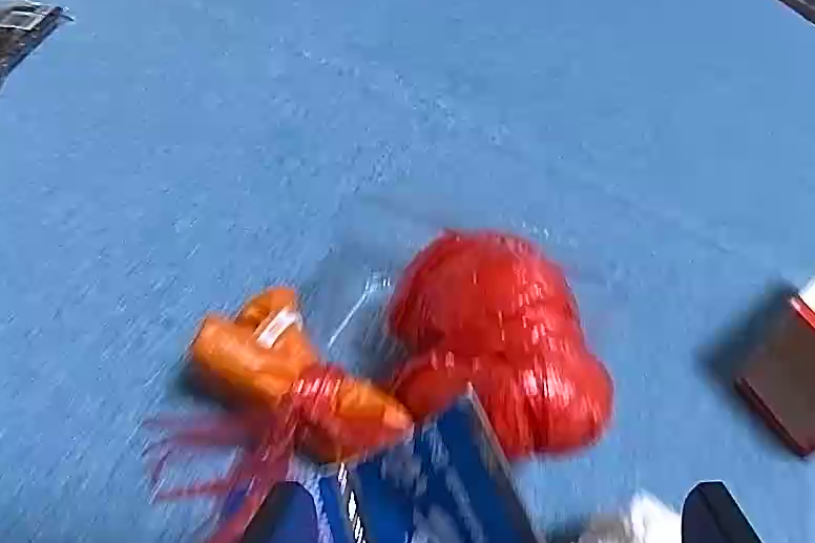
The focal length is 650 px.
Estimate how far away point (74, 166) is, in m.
0.224
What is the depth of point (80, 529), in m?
0.154
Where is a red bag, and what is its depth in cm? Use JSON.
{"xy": [486, 318], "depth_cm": 17.8}
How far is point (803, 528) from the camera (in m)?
0.213
